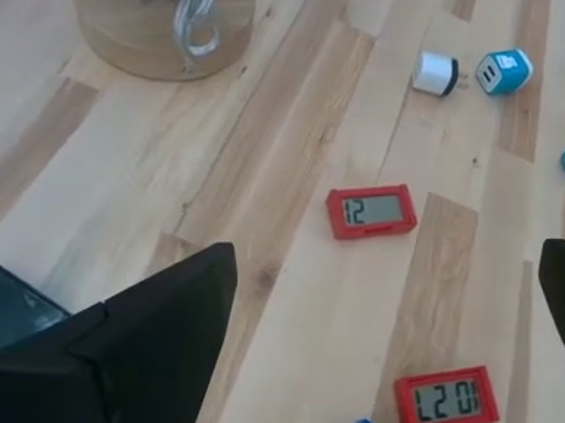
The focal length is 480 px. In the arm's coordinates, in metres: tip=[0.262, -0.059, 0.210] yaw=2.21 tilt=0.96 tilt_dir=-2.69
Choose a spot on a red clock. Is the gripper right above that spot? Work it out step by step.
Red clock: pixel (444, 400)
Where the gripper would land: (278, 407)
Error right in the picture ~ 0.106 m
Error up in the picture ~ 0.006 m
Picture right, in the arm's axes = (cos(yaw), sin(yaw)) = (cos(2.21), sin(2.21)) = (-0.597, 0.803)
Picture up, in the arm's axes = (-sin(yaw), cos(yaw)) = (-0.803, -0.597)
Move = error right * picture right + error up * picture up = 0.106 * (-0.597, 0.803) + 0.006 * (-0.803, -0.597) = (-0.068, 0.082) m
Target = tip + move = (0.262, -0.059) + (-0.068, 0.082) = (0.194, 0.023) m
Distance to move = sqrt((-0.068)**2 + 0.082**2) = 0.107 m
Lined up (within 0.02 m)? 0.107 >= 0.02, so no
